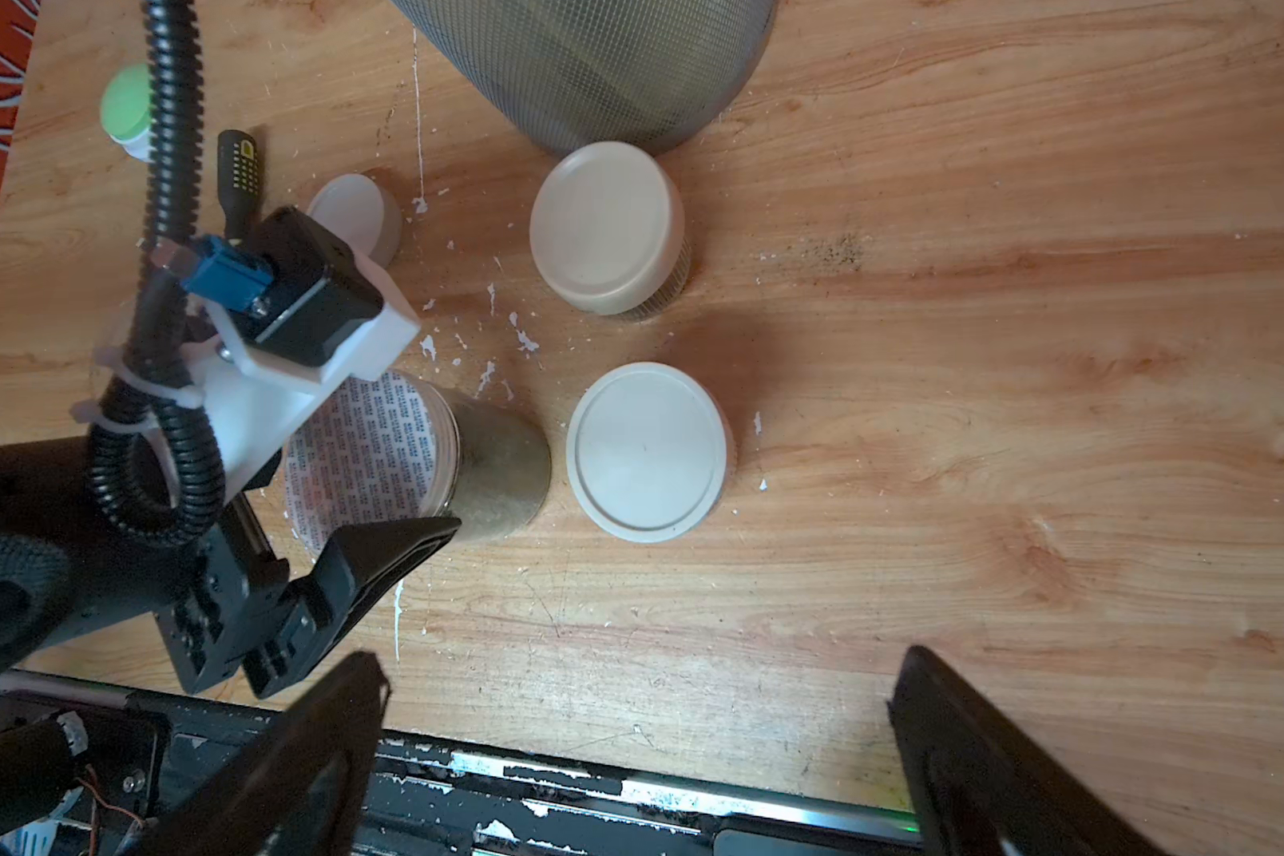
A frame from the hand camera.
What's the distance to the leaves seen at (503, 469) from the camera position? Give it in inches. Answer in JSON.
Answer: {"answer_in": 11.0}
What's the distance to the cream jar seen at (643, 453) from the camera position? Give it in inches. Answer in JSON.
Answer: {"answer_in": 10.0}
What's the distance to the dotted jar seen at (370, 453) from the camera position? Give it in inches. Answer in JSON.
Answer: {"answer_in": 9.3}
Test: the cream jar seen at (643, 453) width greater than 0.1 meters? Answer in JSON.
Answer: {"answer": false}
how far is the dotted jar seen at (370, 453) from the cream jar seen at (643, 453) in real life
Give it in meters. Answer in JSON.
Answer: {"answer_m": 0.122}
